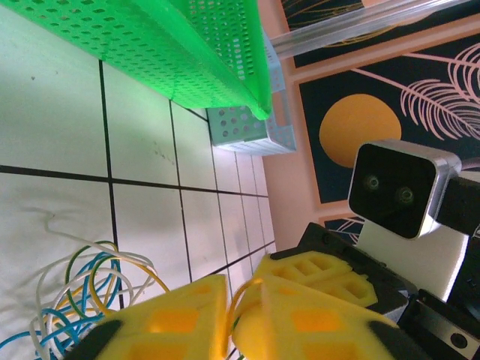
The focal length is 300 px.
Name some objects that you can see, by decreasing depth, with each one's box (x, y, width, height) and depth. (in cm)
1. light blue plastic basket: [207, 32, 89, 124], 40.0 cm
2. green plastic basket: [0, 0, 272, 119], 16.7 cm
3. white cable: [35, 253, 61, 84], 16.1 cm
4. white cable: [45, 268, 89, 90], 15.5 cm

